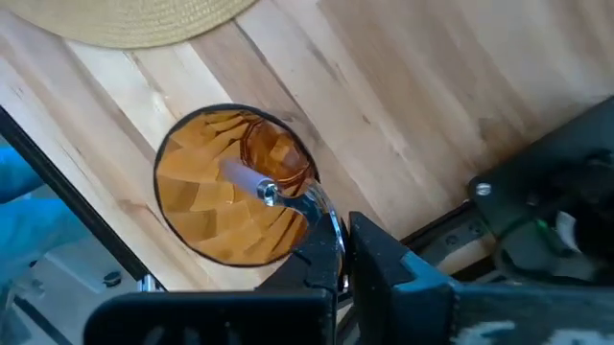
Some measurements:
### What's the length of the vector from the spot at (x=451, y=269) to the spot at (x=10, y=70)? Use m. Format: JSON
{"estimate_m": 0.431}

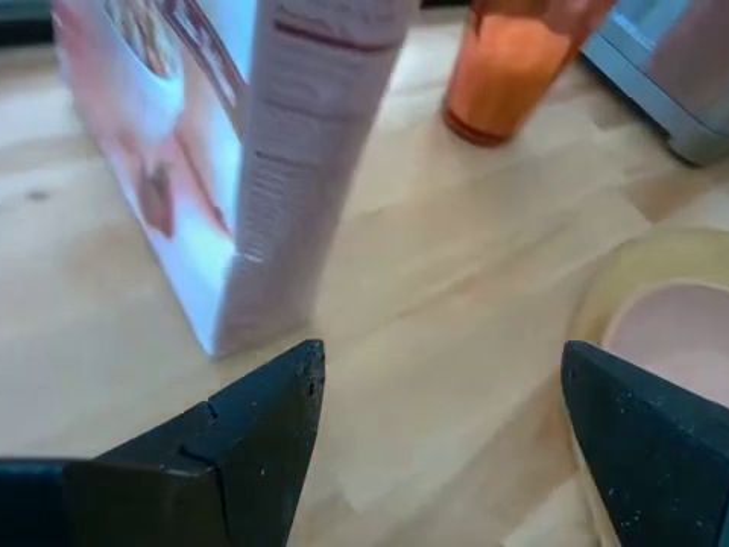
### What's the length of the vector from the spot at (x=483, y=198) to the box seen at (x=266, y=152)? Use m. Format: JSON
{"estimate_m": 0.224}

